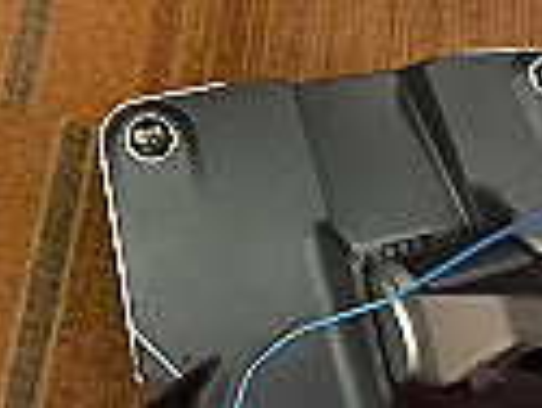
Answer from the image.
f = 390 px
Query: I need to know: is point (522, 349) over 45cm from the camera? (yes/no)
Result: no
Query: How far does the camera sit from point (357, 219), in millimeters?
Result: 467
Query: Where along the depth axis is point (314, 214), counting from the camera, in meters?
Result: 0.431
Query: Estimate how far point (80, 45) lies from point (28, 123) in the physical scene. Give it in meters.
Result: 0.162
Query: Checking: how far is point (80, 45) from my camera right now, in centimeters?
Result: 69.5
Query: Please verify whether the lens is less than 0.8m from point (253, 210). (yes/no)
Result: yes
